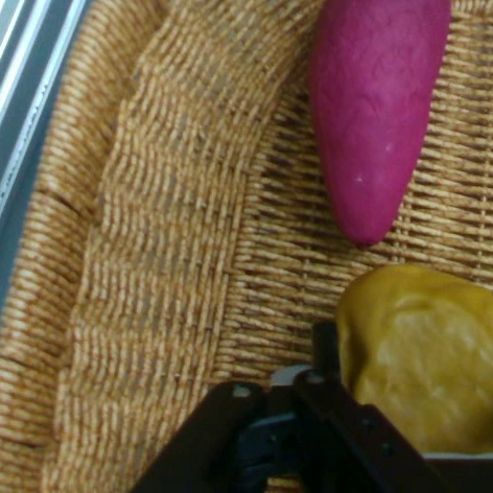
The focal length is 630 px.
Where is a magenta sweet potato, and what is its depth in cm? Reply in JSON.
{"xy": [378, 108], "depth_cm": 20.5}
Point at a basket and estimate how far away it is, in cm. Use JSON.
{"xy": [133, 253], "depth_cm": 21.1}
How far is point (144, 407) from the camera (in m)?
0.210
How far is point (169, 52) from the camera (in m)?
0.221
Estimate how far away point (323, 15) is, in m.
0.225
